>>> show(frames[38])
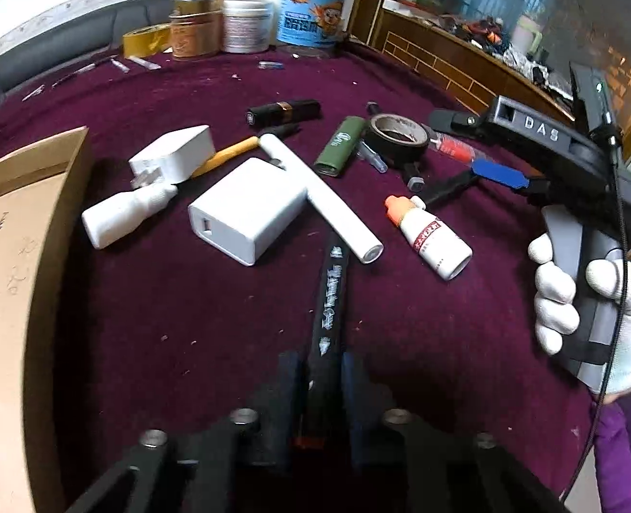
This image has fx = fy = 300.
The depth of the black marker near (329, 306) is 14.3 centimeters.
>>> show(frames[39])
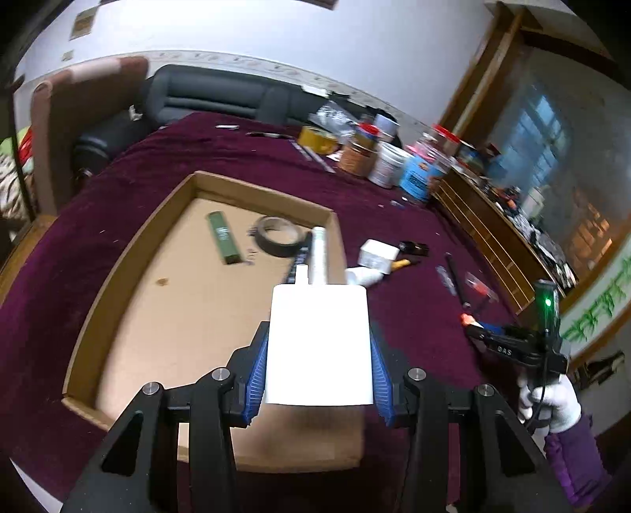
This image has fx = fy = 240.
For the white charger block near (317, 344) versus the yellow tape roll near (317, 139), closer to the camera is the white charger block.
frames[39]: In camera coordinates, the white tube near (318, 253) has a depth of 29.0 centimeters.
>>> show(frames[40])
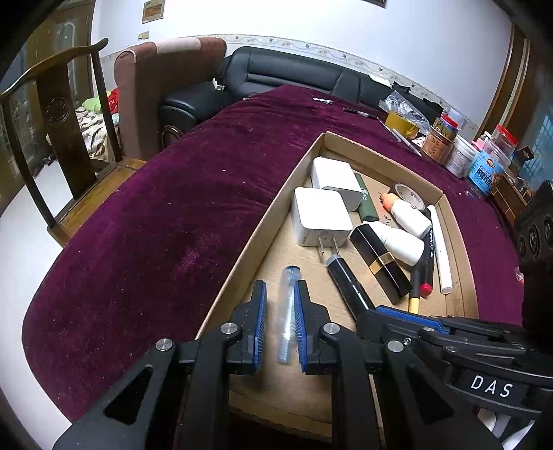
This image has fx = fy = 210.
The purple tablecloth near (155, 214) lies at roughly 15.7 centimeters from the camera.
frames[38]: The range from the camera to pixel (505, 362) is 15.7 centimeters.
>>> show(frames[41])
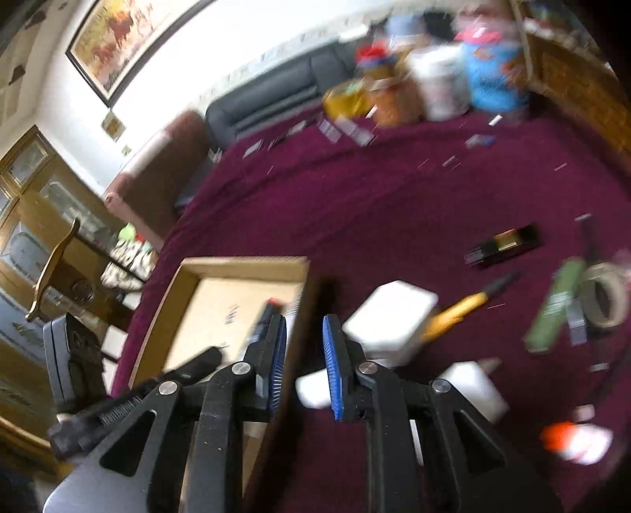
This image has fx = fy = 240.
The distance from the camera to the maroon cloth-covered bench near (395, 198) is 24.9 centimeters.
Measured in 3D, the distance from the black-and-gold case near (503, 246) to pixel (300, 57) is 142.3 centimeters.
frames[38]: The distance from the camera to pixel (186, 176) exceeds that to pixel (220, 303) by 3.2 centimeters.
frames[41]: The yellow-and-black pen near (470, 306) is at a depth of 14.7 centimeters.
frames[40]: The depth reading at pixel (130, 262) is 12.6 centimeters.
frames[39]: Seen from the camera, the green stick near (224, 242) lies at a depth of 24.1 centimeters.
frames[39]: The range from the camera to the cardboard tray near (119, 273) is 15.0 centimeters.
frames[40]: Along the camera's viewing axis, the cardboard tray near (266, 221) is 14.0 centimeters out.
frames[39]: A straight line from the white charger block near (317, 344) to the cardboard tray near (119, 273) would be 17.3 centimeters long.
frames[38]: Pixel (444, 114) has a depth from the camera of 18.0 centimeters.
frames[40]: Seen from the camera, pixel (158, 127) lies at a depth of 100.7 centimeters.
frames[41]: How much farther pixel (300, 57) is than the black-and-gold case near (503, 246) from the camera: 87.0 centimeters.
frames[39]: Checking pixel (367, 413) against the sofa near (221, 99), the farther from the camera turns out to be the sofa near (221, 99).
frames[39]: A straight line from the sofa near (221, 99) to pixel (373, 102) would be 105.7 centimeters long.
